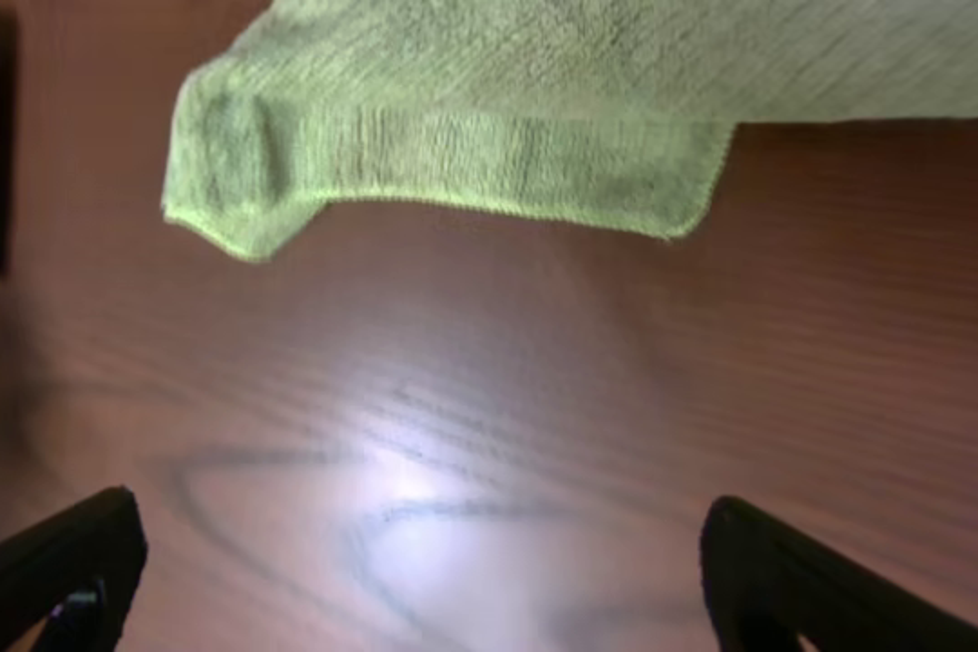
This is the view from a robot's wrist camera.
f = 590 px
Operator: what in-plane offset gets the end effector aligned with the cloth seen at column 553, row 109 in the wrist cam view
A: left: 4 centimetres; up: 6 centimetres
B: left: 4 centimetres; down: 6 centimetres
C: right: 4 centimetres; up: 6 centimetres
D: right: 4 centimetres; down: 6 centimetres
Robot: C: right: 4 centimetres; up: 6 centimetres
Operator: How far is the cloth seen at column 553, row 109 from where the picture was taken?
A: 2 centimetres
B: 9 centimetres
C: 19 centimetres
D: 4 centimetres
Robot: C: 19 centimetres
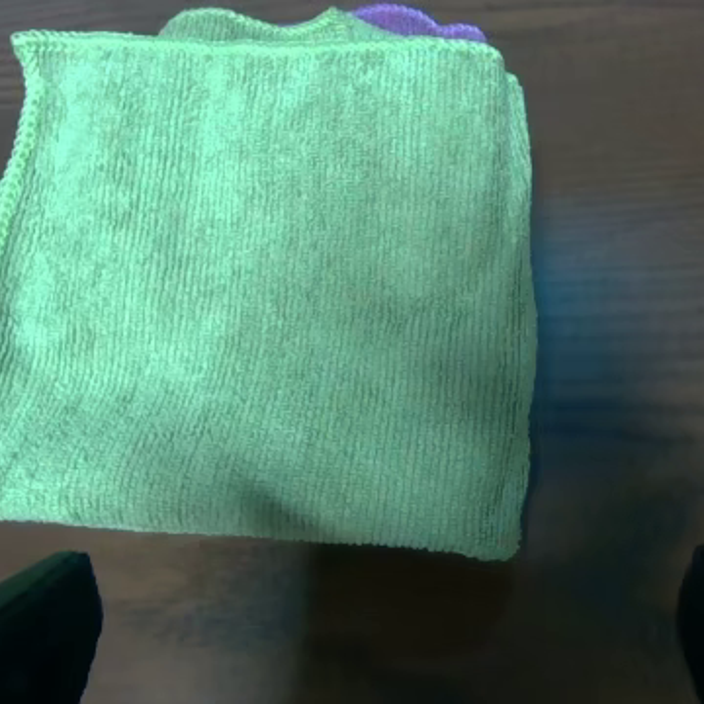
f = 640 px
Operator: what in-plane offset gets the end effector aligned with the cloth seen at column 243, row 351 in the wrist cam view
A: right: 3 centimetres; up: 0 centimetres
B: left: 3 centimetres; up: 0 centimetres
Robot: B: left: 3 centimetres; up: 0 centimetres
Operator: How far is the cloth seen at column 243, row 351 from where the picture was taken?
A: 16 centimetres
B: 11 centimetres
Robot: A: 16 centimetres
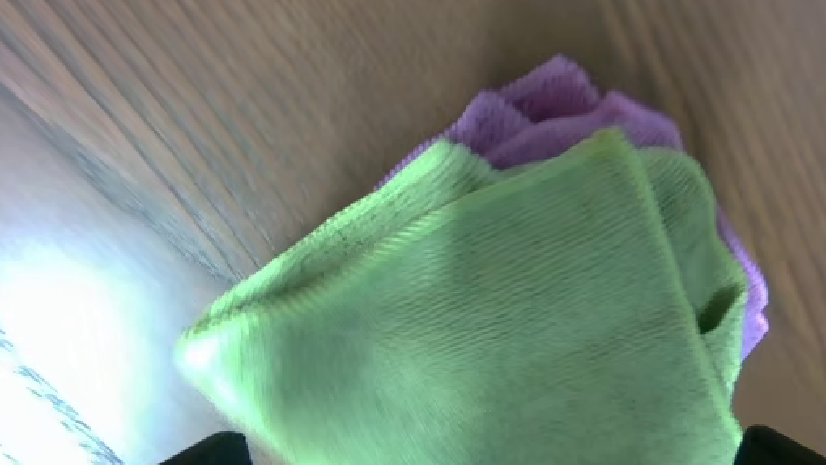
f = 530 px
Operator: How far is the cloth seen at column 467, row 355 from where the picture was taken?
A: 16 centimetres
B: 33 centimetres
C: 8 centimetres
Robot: A: 16 centimetres
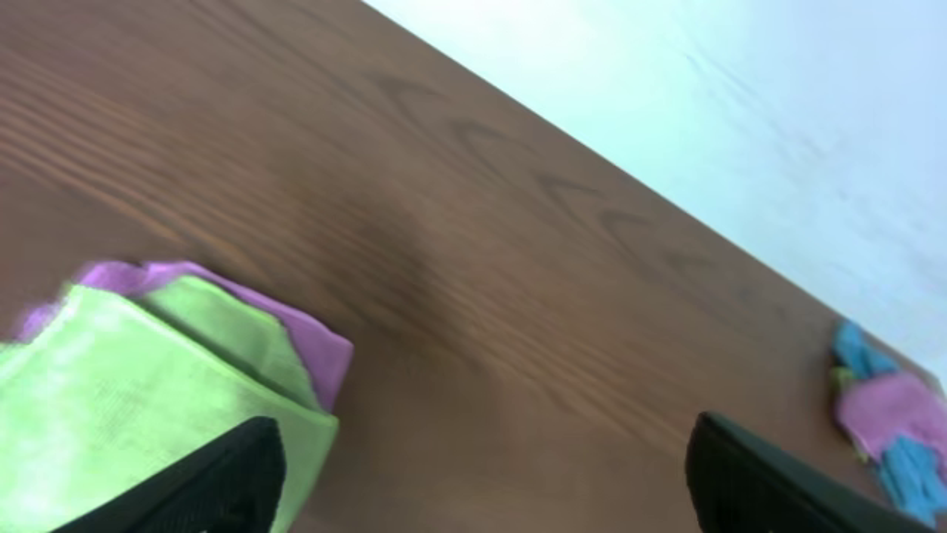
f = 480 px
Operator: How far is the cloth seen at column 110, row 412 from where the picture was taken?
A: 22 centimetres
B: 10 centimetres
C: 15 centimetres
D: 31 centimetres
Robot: A: 22 centimetres
